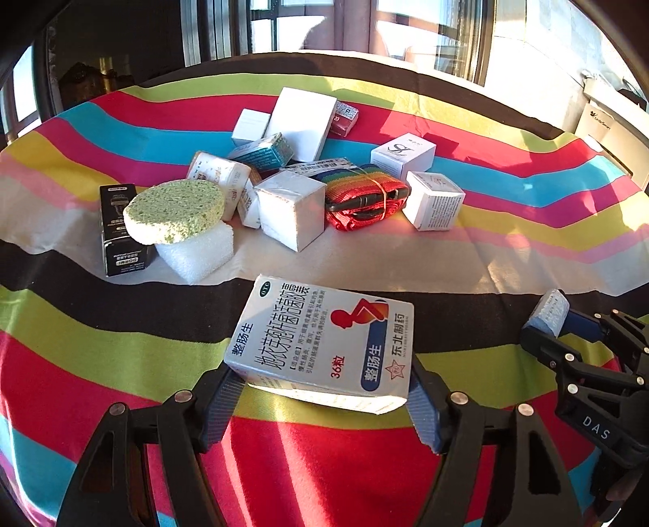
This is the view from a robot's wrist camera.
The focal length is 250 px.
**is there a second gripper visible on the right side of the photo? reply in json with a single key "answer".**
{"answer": "yes"}

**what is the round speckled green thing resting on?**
on a white block

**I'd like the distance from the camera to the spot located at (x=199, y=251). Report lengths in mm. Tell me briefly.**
It's 152 mm away.

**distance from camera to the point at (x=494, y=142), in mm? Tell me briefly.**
It's 294 mm away.

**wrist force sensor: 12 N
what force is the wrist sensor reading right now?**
the wrist force sensor reads 12 N.

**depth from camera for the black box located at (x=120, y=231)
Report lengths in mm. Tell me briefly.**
About 136 mm.

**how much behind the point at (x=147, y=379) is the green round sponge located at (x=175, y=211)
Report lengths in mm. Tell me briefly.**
My estimate is 24 mm.

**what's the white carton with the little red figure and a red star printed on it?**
it looks like a medicine box with chinese writing on it.

